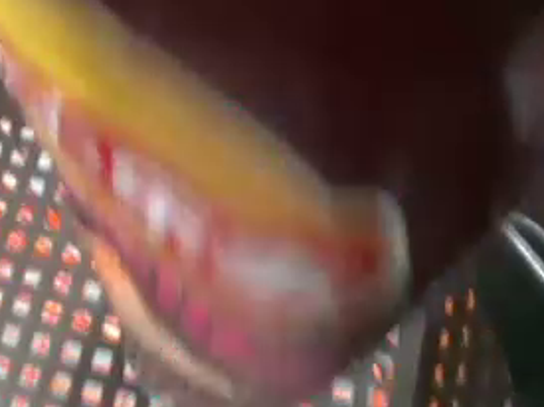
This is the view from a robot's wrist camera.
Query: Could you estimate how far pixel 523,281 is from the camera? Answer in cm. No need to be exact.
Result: About 11 centimetres.
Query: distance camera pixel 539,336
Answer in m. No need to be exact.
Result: About 0.11 metres.
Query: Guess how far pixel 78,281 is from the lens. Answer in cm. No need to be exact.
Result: About 22 centimetres.
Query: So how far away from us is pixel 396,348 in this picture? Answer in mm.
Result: About 216 millimetres.
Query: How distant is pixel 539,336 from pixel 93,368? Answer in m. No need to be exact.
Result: About 0.14 metres.
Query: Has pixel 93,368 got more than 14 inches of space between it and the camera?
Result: No.
